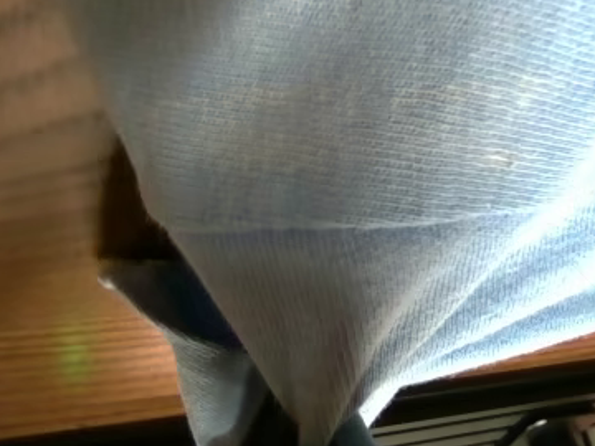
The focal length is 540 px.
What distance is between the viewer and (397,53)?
0.388 ft

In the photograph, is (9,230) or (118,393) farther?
(118,393)

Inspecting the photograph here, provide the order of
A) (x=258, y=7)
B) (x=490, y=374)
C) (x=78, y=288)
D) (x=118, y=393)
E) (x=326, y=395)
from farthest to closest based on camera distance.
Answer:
(x=490, y=374)
(x=118, y=393)
(x=78, y=288)
(x=258, y=7)
(x=326, y=395)

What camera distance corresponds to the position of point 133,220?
149mm

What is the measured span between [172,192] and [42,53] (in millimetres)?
39

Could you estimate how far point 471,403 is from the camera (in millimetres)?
272

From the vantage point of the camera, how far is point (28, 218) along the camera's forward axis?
0.142 meters

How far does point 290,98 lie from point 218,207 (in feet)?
0.101

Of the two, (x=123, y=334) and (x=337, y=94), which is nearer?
(x=337, y=94)

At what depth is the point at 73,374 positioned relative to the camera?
0.663 ft

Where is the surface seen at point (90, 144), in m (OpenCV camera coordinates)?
(-0.049, -0.019, 0.129)

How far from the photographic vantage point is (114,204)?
0.144 m

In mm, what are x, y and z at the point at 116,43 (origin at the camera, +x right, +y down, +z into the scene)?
(-36, -36, 107)

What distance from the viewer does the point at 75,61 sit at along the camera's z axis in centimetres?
11.3

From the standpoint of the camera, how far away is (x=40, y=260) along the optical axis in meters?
0.154

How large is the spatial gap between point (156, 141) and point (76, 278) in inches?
2.55

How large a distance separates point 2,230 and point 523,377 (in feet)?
0.838

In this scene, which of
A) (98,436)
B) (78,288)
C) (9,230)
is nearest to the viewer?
(9,230)

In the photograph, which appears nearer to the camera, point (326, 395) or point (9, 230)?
point (326, 395)

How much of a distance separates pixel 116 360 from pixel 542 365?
0.211m

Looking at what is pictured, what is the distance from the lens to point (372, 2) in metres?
0.111

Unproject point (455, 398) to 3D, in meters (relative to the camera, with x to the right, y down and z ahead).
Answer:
(0.081, 0.090, 0.271)

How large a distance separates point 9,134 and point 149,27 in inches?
1.73
